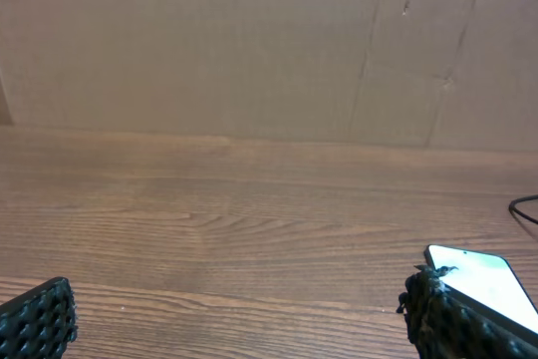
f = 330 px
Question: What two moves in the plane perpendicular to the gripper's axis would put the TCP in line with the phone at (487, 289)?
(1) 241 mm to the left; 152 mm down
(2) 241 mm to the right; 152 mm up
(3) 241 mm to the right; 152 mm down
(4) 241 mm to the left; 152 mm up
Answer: 3

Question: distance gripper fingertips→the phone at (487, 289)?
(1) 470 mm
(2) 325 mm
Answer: 2

